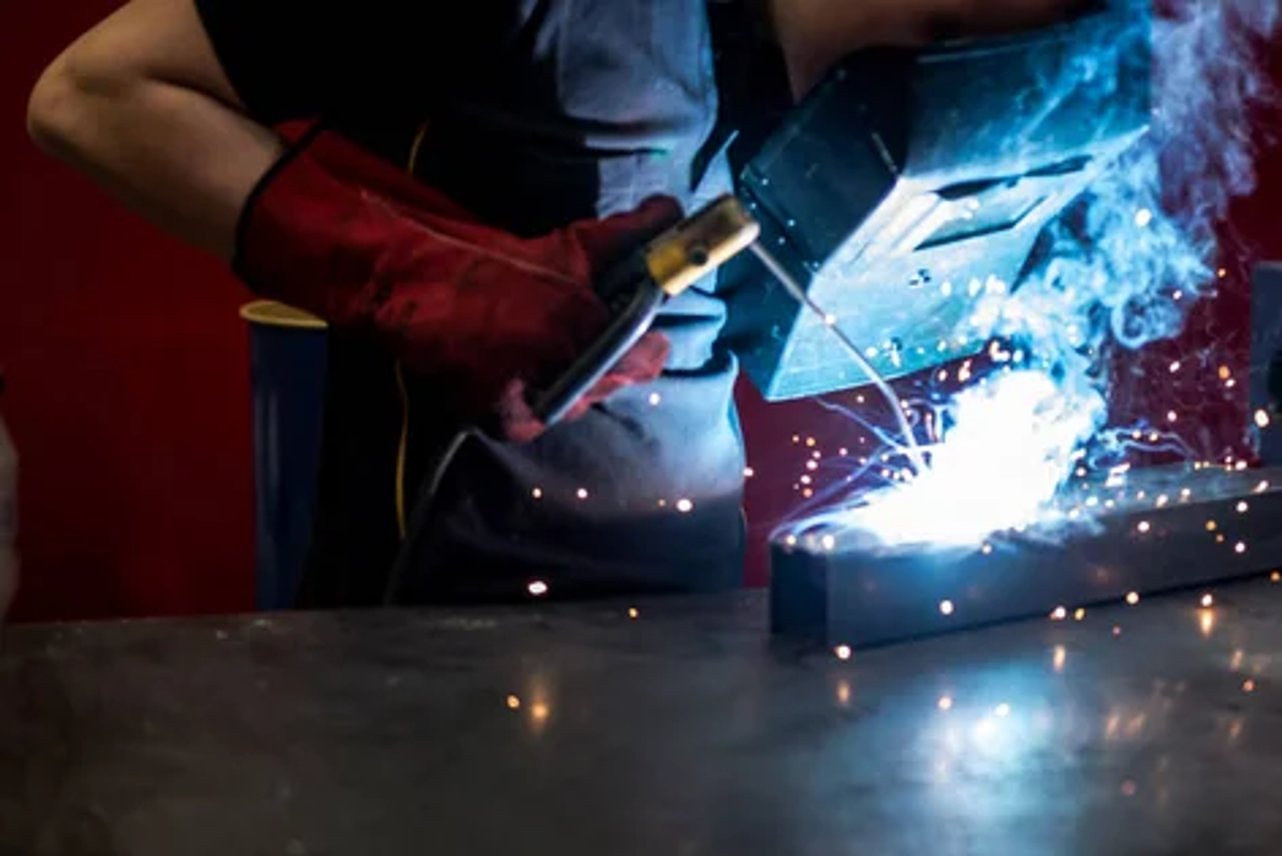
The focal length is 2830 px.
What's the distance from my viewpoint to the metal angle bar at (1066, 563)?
6 feet
